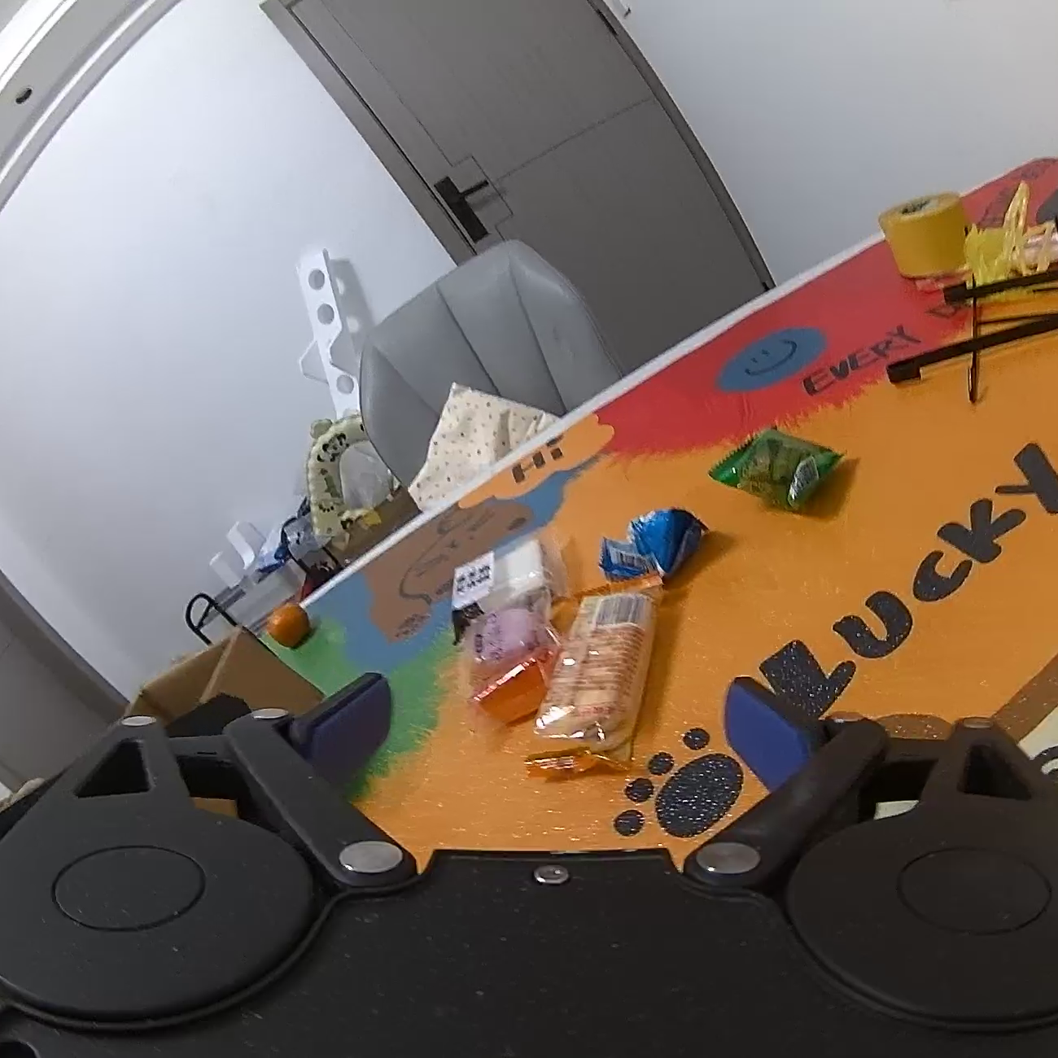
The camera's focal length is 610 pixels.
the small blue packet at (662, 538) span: 5.4 cm.
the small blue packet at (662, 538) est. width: 3.3 cm.
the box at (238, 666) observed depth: 32.4 cm.
